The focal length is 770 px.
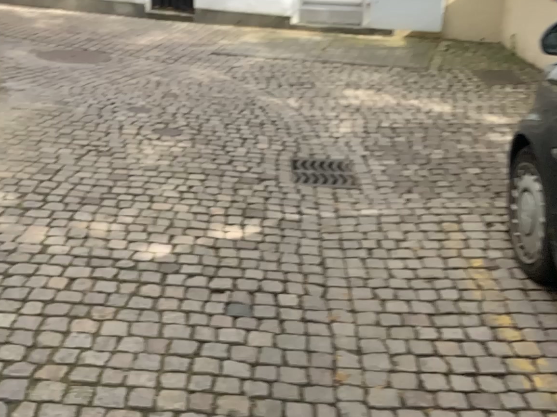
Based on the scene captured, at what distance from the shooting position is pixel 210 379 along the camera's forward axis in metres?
2.48

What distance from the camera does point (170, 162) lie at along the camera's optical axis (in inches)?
176

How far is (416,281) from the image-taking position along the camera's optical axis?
321cm

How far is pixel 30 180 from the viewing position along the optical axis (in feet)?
13.2

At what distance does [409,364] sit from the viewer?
2.63 metres

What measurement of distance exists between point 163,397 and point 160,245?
111 cm

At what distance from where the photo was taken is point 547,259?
3.23 m

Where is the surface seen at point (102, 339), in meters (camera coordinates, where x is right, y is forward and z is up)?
(-0.60, 2.64, -0.45)

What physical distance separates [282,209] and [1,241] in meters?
1.38

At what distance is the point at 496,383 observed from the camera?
254 centimetres

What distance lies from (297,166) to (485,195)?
42.4 inches

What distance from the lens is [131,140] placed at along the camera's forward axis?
15.7 ft

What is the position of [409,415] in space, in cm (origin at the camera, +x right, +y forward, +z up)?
(39, 238, -62)

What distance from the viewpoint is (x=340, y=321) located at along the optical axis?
2889 mm

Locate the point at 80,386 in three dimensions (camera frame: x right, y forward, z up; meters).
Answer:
(-0.61, 2.38, -0.55)

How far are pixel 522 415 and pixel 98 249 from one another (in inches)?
71.3
